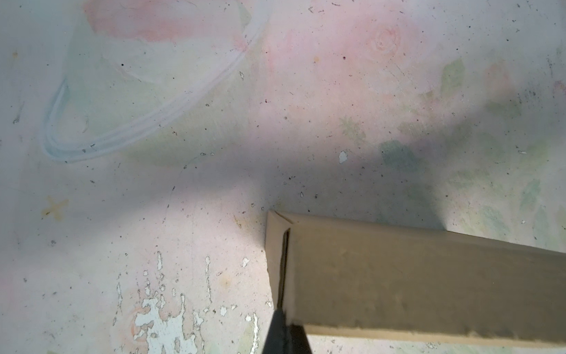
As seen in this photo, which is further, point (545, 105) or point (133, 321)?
point (545, 105)

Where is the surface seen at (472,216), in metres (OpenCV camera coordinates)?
(0.222, 0.043, 0.269)

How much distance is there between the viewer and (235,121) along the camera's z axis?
249mm

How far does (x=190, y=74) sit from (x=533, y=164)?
42.0 cm

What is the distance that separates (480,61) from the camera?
11.48 inches

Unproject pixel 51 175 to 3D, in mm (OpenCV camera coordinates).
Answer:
(-224, -2, 225)

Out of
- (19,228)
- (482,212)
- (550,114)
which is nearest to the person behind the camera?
(19,228)

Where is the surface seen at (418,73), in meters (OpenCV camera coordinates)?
(0.162, -0.115, 0.280)

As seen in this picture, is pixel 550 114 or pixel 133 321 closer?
pixel 133 321

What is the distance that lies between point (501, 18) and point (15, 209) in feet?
1.903

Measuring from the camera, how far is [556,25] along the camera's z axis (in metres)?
0.310

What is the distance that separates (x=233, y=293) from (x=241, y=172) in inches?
4.51

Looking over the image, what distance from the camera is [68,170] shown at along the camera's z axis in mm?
227

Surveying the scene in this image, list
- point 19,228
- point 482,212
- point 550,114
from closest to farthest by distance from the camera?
1. point 19,228
2. point 482,212
3. point 550,114

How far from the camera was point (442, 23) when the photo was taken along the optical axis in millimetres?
291

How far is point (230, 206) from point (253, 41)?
0.171 m

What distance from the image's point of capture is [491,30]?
0.978 ft

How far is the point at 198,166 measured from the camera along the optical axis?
24.0 cm

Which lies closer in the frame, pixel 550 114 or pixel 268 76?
pixel 268 76

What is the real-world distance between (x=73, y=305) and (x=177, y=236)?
0.109m

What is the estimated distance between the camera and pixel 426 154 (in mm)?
270

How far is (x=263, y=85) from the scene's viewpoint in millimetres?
257

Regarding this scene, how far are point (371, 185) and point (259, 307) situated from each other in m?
0.170
